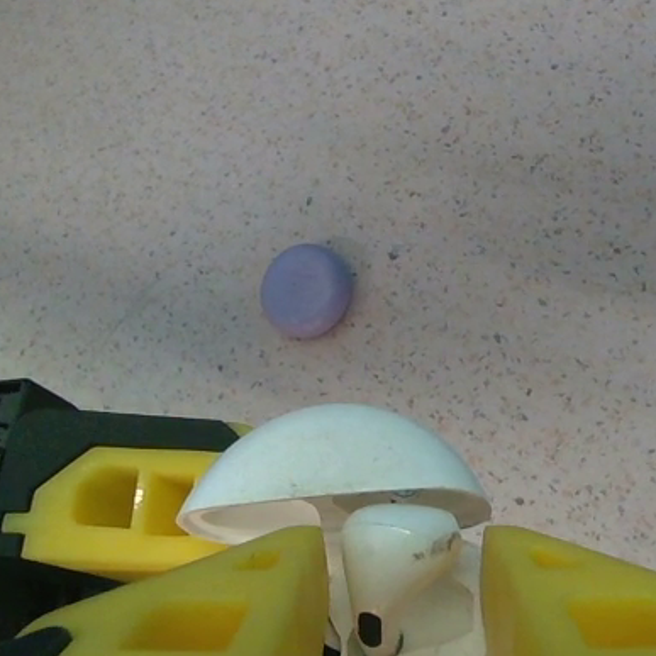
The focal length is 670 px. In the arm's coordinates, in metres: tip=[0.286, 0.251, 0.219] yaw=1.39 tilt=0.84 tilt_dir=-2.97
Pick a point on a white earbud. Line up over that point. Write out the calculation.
White earbud: pixel (392, 553)
Going straight down, the gripper lands at: (400, 560)
Gap right in the picture ~ 0.001 m
Gap up in the picture ~ 0.001 m
Picture right, in the arm's axes = (cos(yaw), sin(yaw)) = (cos(1.39), sin(1.39)) = (0.180, 0.984)
Picture up, in the arm's axes = (-sin(yaw), cos(yaw)) = (-0.984, 0.180)
Move = gap right * picture right + gap up * picture up = 0.001 * (0.180, 0.984) + 0.001 * (-0.984, 0.180) = (-0.001, 0.001) m
Goal = tip + move = (0.286, 0.251) + (-0.001, 0.001) = (0.285, 0.252) m
Distance to move = sqrt((-0.001)**2 + 0.001**2) = 0.001 m
Lined up to begin with (within 0.02 m)? 0.001 < 0.02, so yes
